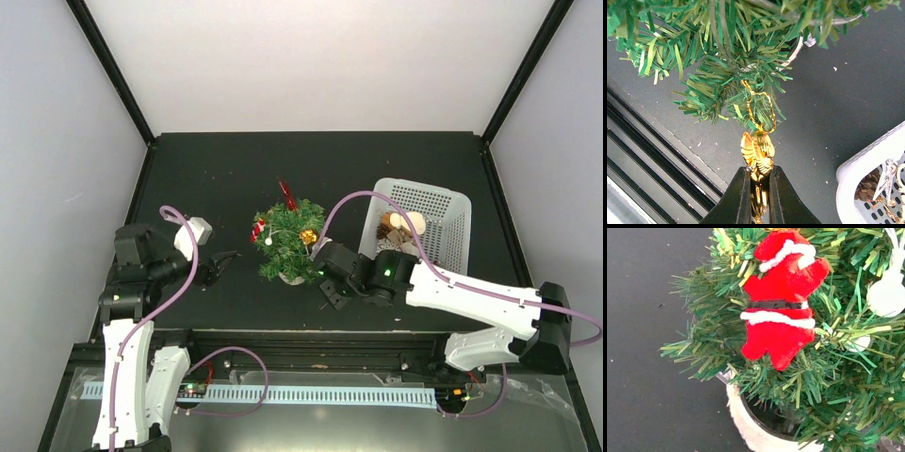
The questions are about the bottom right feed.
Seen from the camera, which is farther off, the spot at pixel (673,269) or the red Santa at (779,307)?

The spot at pixel (673,269) lies farther out.

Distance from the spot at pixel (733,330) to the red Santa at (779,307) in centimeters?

My estimate is 8.7 cm.

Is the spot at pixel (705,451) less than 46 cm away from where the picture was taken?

yes

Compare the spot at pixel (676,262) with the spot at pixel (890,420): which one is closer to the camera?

Should be the spot at pixel (890,420).

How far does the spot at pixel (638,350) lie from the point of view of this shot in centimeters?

Around 40.3 cm.

